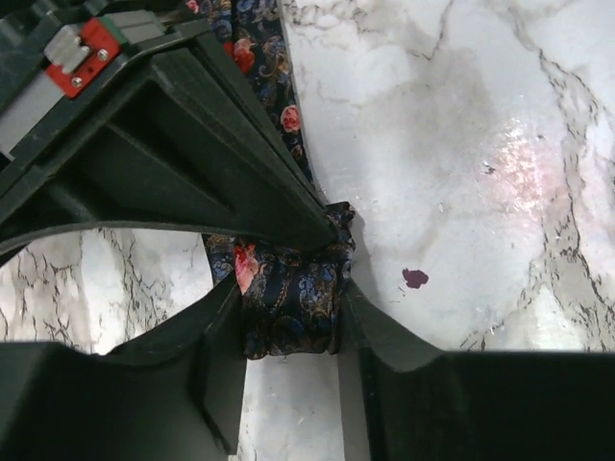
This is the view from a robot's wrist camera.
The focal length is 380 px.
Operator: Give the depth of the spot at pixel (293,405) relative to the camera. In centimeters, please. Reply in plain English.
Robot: It's 15.5 cm away.
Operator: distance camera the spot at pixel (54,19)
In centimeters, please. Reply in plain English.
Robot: The spot at pixel (54,19) sits about 8.0 cm away.
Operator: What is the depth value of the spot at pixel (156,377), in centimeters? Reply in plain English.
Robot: Estimated at 5.3 cm.
